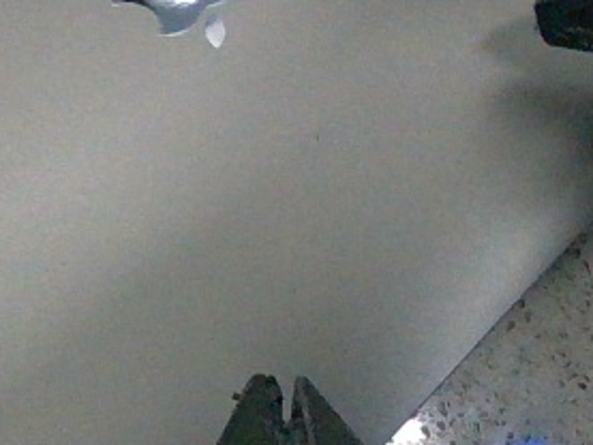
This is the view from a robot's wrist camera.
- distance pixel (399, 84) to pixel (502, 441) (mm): 91
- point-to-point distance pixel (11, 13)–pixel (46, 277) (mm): 74
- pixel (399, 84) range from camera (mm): 221
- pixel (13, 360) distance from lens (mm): 166
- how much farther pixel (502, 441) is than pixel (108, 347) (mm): 40
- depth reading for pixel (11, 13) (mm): 207
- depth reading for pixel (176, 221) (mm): 189
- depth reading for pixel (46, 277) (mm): 175
